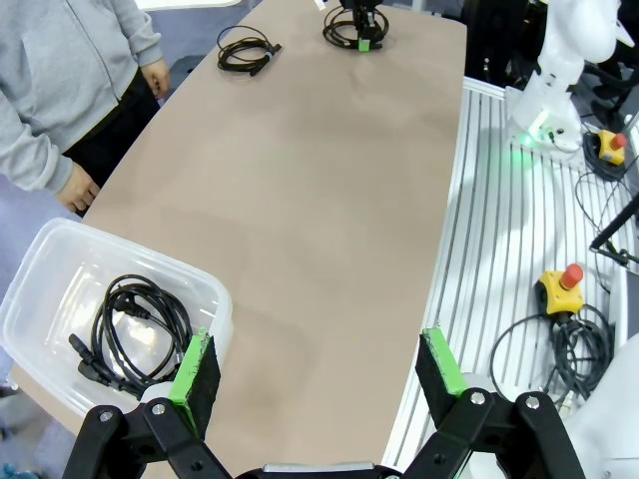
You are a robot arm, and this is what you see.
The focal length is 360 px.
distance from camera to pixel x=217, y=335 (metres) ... 0.358
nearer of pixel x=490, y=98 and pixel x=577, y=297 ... pixel x=577, y=297
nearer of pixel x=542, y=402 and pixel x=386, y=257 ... pixel x=542, y=402
